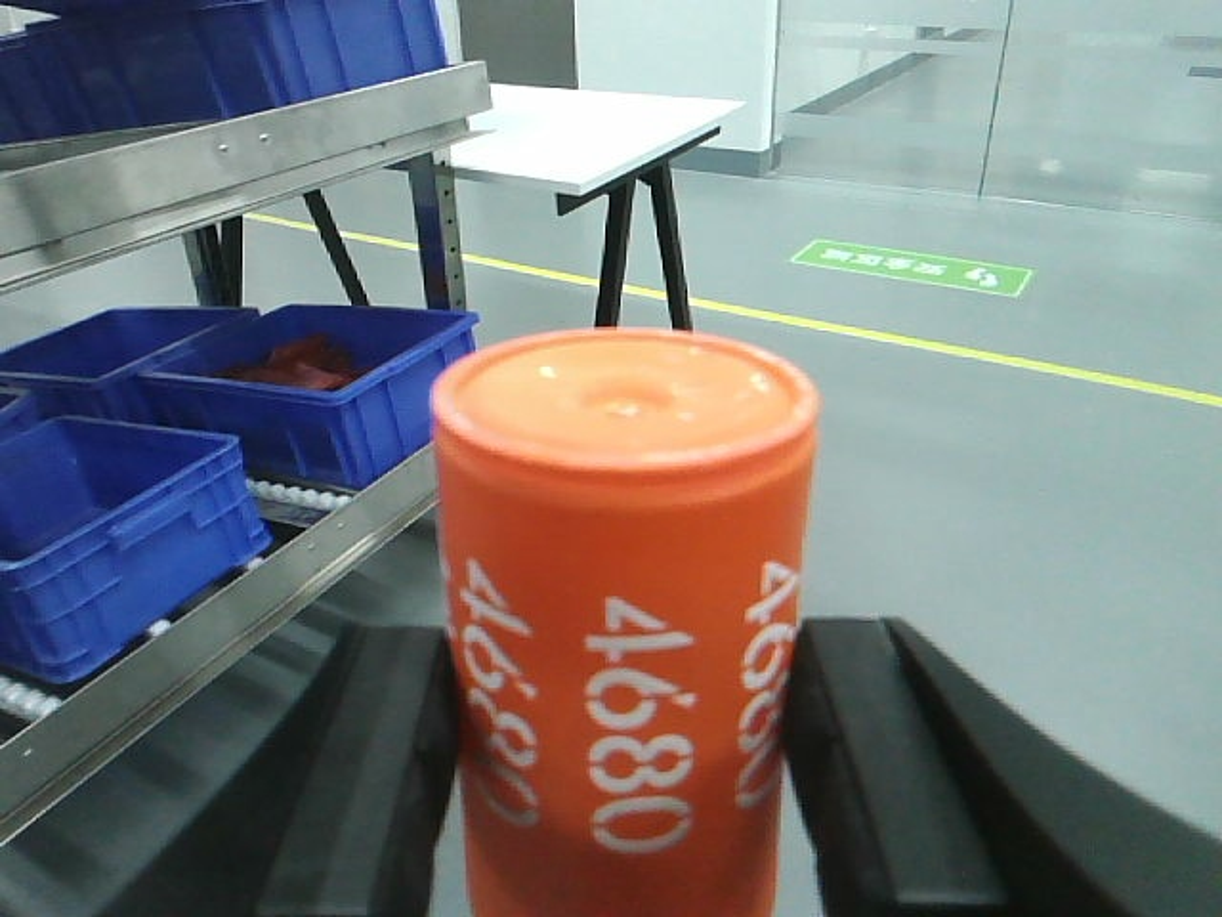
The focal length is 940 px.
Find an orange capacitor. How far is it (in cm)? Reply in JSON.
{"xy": [623, 633], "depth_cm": 9.4}
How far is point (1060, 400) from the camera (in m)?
2.345
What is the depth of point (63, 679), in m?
1.073
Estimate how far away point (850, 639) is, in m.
0.106
